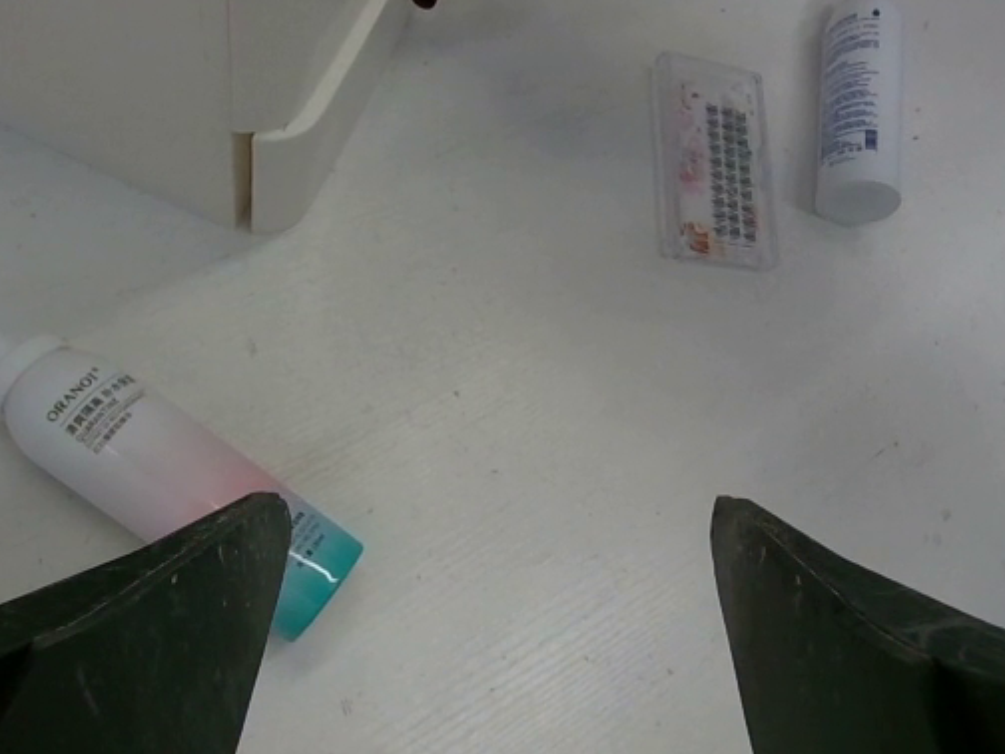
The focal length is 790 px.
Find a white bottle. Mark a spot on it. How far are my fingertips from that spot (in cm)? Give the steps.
Where the fingertips would meet: at (495, 514), depth ≈ 14.9 cm
White bottle: at (150, 467), depth ≈ 26.5 cm
Forward = object depth − fingertip depth = 26.5 − 14.9 = 11.6 cm
Right of the fingertips ≈ -12.2 cm
Down from the fingertips ≈ -0.3 cm
Straight-line distance = √(forward² + right² + down²) = √(11.6² + (-12.2)² + (-0.3)²) = 16.8 cm
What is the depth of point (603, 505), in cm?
36.3
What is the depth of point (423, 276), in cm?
35.9
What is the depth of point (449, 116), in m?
0.381
